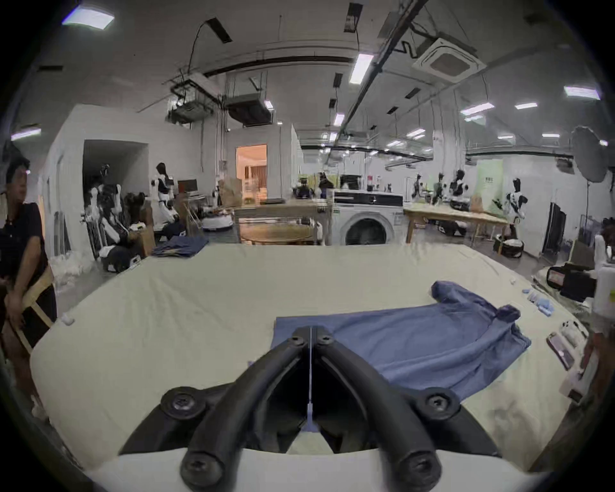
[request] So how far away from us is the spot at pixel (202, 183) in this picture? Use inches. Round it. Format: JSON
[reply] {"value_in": 200}
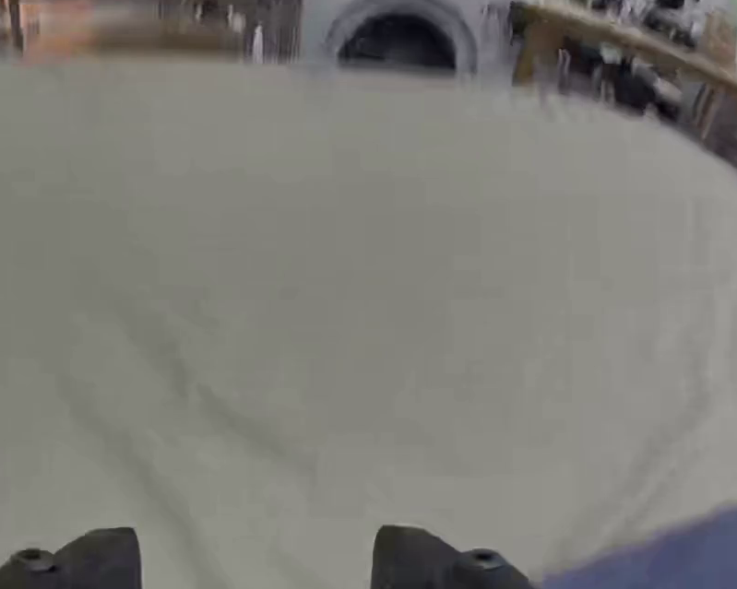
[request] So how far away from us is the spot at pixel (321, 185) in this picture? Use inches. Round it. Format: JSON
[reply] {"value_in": 20}
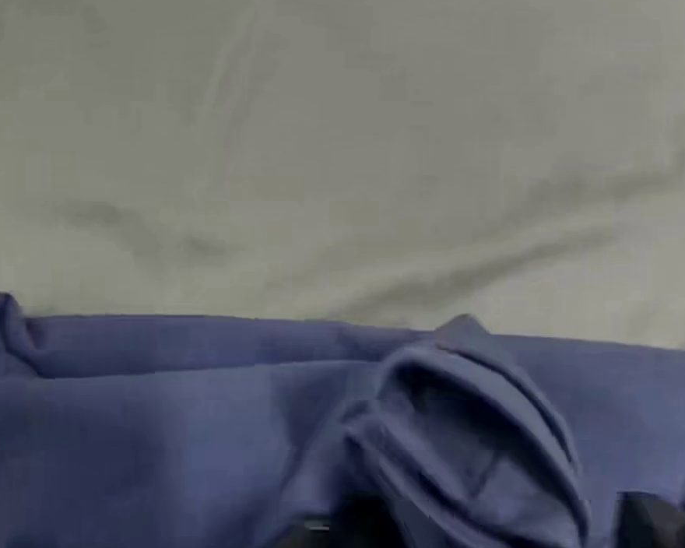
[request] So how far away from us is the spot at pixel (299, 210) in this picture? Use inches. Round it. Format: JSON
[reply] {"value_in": 5}
